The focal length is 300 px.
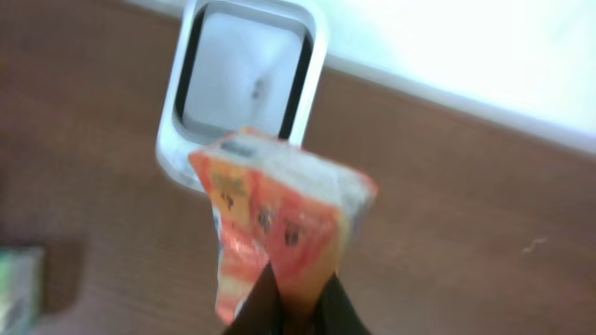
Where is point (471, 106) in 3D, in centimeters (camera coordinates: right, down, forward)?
(15.8, -5.4, 26.9)

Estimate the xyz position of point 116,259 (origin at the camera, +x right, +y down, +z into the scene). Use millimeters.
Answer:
(-135, 70, 226)

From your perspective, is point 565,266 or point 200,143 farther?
point 565,266

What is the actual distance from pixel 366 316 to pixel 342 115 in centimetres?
16.2

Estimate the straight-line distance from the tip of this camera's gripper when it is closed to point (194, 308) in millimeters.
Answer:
162

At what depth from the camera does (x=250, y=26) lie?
0.181 meters

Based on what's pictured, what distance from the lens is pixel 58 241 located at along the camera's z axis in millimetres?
227

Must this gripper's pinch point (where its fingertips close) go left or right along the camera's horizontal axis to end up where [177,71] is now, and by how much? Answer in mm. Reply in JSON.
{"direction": "left", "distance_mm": 72}

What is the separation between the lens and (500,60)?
0.729ft

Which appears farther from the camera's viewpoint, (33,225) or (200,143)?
(33,225)

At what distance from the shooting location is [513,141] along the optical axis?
0.265 metres

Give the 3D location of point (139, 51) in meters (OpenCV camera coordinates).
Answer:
(-0.140, -0.103, 0.268)

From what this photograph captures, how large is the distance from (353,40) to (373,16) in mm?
29

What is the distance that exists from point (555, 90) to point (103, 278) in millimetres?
369

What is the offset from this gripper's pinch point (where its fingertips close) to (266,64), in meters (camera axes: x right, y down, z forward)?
(-0.017, -0.096, 0.088)

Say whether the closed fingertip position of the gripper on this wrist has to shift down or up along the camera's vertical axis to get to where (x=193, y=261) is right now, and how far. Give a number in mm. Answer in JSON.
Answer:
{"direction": "down", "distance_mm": 38}

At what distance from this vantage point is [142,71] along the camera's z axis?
26.4cm

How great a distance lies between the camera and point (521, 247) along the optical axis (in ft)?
0.799

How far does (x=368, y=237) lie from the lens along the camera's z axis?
0.785 ft

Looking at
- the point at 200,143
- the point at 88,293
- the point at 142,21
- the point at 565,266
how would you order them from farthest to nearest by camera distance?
the point at 142,21 → the point at 565,266 → the point at 88,293 → the point at 200,143

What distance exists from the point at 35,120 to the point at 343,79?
0.263 m

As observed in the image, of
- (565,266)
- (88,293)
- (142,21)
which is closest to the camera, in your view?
(88,293)

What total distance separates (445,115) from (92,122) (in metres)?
0.304

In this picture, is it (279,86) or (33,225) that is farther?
(33,225)

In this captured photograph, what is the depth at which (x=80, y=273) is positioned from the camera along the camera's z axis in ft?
0.731

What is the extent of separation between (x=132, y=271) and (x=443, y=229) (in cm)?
24.5

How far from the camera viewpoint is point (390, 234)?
241 millimetres
